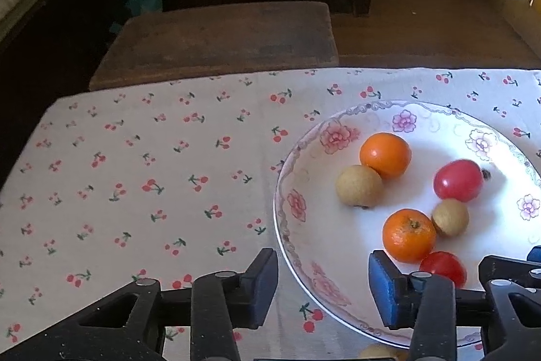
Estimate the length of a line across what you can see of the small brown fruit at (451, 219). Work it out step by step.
Actual size ≈ 2.4 cm
Edges: (442, 200), (459, 234)
Size in pixels = √((459 - 442)² + (234 - 200)²) = 38 px
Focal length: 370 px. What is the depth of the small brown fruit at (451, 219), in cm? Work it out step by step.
Distance from the camera = focal length × actual size / size in pixels = 370 × 2.4 / 38 = 23.4 cm
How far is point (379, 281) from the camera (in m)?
0.12
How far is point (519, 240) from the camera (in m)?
0.22
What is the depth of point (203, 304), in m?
0.09
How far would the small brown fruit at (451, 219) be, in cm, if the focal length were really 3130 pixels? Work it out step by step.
Distance from the camera = focal length × actual size / size in pixels = 3130 × 2.4 / 38 = 197.7 cm
